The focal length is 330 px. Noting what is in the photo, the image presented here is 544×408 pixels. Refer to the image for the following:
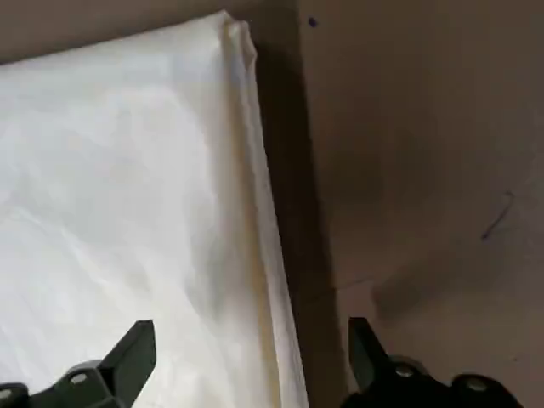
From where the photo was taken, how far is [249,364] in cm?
15.8

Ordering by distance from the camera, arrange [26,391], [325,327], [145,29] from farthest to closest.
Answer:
1. [325,327]
2. [145,29]
3. [26,391]

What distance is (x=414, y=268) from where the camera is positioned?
139mm

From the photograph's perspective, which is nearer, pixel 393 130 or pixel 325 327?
pixel 393 130

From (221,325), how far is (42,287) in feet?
0.396

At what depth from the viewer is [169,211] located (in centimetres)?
14.2

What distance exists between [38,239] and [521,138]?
22.6 centimetres

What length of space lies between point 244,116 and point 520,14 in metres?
0.089

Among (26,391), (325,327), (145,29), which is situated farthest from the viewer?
(325,327)

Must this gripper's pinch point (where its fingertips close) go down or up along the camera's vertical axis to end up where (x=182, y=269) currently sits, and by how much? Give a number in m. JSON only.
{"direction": "up", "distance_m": 0.025}

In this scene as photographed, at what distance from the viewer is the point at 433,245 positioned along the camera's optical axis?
5.22 inches

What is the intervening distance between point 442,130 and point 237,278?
0.319 feet

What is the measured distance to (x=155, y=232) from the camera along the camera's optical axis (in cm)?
15.0

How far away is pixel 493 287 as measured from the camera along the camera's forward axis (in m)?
0.134

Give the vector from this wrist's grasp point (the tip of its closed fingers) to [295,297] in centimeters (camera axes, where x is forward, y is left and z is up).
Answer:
(0.6, -1.9, 1.0)

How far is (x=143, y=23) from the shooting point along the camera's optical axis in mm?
126

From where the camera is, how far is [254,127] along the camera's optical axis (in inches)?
4.71

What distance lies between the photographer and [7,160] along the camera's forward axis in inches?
6.12

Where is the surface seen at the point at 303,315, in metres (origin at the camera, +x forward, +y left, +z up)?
(0.165, -0.015, -0.055)

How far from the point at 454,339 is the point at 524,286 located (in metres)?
0.038

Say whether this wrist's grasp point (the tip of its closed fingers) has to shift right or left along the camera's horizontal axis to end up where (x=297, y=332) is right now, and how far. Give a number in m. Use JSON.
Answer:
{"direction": "right", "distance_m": 0.021}

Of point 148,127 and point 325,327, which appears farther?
point 325,327

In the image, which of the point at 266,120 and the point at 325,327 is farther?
the point at 325,327

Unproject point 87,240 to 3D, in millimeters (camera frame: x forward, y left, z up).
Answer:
(167, 95, -18)

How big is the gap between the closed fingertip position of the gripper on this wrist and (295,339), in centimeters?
2.4

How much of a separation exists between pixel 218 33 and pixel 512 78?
0.310 feet

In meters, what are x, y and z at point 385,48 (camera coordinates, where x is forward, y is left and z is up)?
(0.109, -0.037, 0.053)
